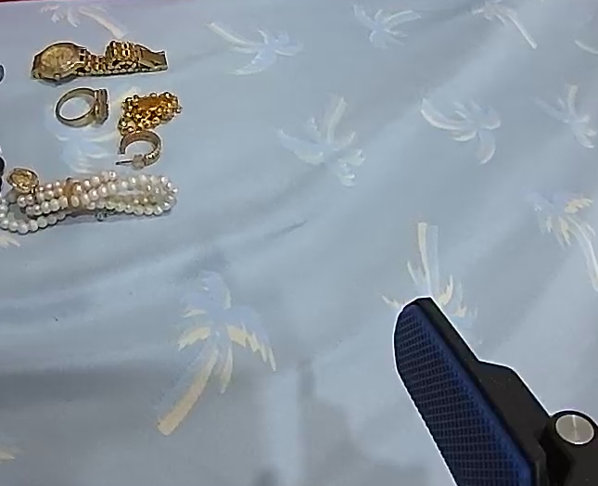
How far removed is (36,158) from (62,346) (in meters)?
0.086

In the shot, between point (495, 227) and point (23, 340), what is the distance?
19.5cm

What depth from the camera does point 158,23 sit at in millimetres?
281

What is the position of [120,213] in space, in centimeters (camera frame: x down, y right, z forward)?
(-1.1, -6.8, 21.2)

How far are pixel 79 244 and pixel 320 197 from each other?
98 mm

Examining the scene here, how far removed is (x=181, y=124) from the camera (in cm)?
24.4

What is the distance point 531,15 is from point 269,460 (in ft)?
1.108

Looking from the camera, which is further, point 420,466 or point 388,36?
point 388,36

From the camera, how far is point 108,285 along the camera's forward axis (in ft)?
0.637

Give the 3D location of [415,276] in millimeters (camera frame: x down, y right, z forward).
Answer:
(14, 46, 223)

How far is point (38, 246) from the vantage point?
0.643ft

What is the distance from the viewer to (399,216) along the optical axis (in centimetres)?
23.8

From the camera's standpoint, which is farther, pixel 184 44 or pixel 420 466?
pixel 184 44

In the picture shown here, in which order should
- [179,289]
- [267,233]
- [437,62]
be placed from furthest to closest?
[437,62] > [267,233] > [179,289]

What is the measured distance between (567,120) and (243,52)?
0.188m

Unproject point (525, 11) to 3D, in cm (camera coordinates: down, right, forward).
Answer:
(-15.2, 16.7, 36.1)

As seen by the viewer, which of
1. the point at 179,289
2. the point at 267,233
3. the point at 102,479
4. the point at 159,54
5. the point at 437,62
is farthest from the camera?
the point at 437,62

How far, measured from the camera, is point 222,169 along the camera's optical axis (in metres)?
0.234

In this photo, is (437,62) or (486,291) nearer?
(486,291)

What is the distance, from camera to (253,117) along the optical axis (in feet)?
0.835

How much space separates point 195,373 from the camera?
18.4 centimetres

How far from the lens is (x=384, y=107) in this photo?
0.274 metres

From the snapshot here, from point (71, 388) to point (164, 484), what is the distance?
4.3 cm
